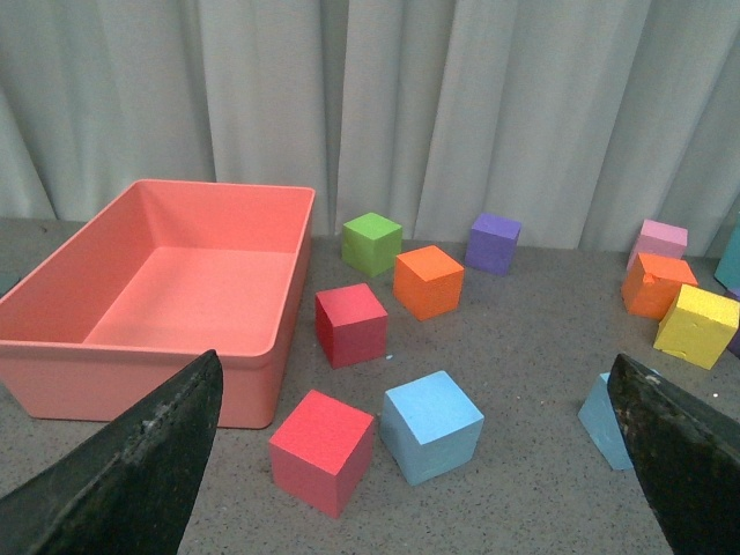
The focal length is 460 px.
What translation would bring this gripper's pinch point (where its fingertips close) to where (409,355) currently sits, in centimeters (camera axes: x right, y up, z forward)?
(3.5, -6.0, 40.9)

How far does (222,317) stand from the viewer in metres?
0.545

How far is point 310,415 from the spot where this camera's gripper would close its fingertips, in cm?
27.8

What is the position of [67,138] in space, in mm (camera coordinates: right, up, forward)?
(-447, 217, 678)

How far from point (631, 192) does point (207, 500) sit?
2.243 feet

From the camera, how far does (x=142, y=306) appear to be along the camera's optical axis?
0.552m

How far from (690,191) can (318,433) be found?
2.223 ft

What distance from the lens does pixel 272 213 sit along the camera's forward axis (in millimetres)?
638

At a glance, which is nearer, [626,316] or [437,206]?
[626,316]

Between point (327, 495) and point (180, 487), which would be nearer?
point (180, 487)

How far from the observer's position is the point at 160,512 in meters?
0.075

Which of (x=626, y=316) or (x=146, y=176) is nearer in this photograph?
(x=626, y=316)

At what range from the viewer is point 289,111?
0.626m

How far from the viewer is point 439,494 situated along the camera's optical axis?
37.4cm

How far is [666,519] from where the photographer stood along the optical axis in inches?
3.25

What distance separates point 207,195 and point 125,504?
0.607 metres

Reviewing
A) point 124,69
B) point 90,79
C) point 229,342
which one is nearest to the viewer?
point 229,342

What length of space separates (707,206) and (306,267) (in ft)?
2.009

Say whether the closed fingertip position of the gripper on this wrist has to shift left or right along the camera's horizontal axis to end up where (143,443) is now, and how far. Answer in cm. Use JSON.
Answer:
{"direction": "left", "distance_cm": 4.5}

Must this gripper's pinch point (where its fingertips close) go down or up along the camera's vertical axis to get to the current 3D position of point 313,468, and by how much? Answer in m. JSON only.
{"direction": "down", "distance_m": 0.113}

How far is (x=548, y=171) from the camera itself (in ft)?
2.177

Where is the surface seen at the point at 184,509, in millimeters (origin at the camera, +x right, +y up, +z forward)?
(-34, -41, 84)

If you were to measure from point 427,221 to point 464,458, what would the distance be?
0.403 m

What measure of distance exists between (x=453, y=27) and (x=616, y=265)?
42.3 centimetres

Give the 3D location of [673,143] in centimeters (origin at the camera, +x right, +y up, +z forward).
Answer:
(41.9, 19.3, 62.9)

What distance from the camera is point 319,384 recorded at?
0.467 meters

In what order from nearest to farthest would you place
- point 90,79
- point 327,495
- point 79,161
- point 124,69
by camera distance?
point 327,495 → point 124,69 → point 90,79 → point 79,161
